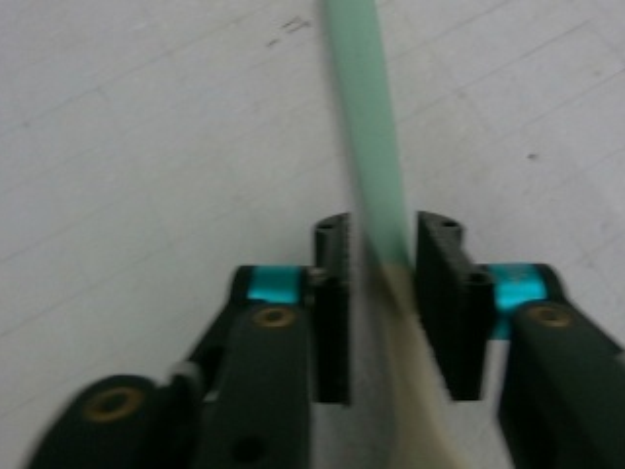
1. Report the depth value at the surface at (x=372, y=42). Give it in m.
0.131 metres.
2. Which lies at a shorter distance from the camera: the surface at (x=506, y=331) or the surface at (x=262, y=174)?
The surface at (x=506, y=331).
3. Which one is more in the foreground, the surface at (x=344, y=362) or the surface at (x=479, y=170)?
The surface at (x=344, y=362).
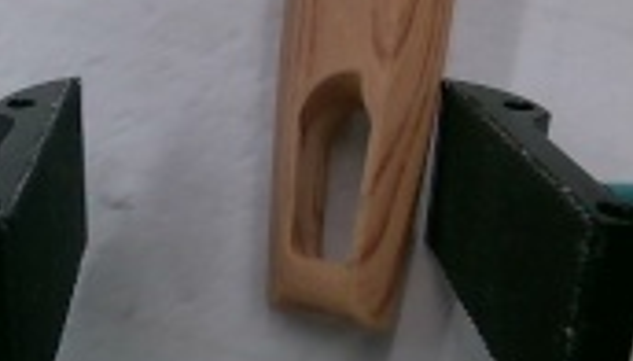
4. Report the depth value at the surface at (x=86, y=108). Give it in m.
0.111 metres.
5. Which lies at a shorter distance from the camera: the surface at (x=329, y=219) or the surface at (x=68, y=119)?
The surface at (x=68, y=119).
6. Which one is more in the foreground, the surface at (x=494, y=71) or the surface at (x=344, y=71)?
The surface at (x=344, y=71).
